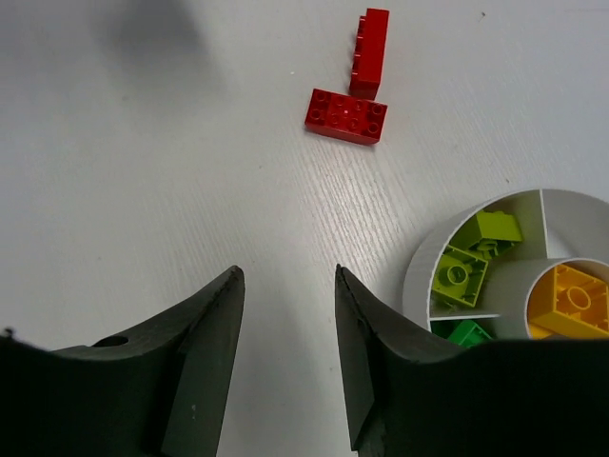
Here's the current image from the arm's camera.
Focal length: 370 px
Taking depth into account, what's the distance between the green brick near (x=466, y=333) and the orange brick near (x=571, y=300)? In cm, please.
roughly 5.7 cm

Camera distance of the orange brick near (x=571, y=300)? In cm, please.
roughly 20.1 cm

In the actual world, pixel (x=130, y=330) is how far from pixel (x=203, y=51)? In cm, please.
roughly 31.7 cm

